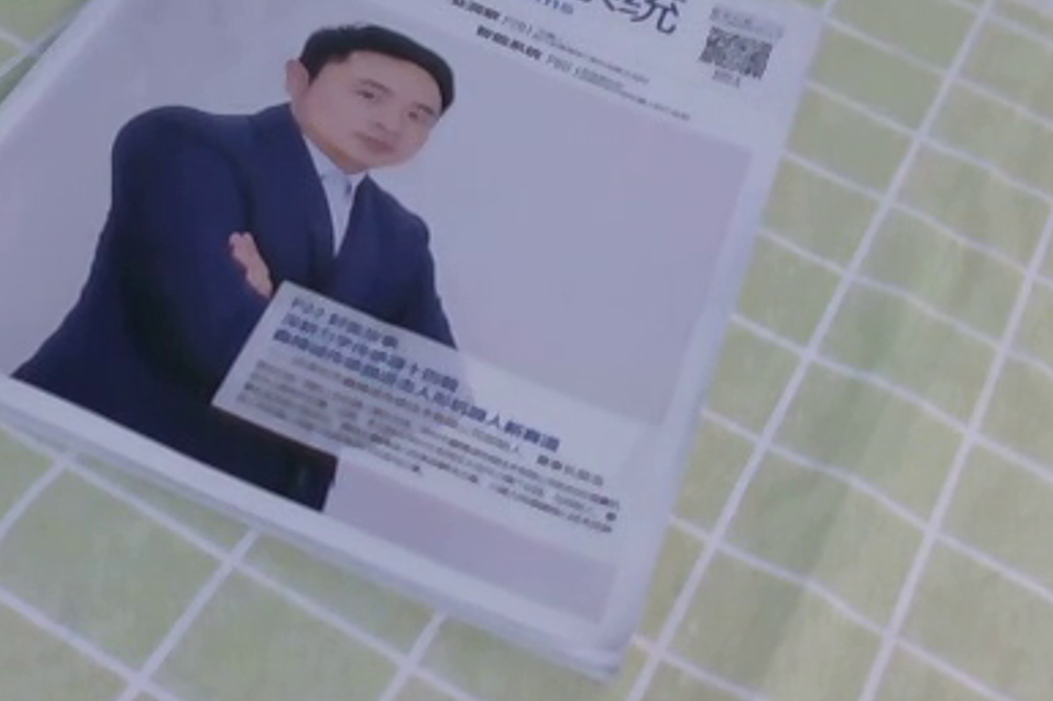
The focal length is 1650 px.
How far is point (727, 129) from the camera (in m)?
0.523
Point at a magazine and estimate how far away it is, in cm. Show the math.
Position in the image: (353, 227)
Edges: (35, 65), (715, 349)
Size in pixels = sqrt((715 - 35)**2 + (349 - 65)**2) = 737 px
Physical size ~ 21.2 cm
Depth = focal length * physical size / size in pixels = 1650 * 21.2 / 737 = 47.5 cm
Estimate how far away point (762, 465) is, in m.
0.440
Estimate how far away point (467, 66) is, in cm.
52.1
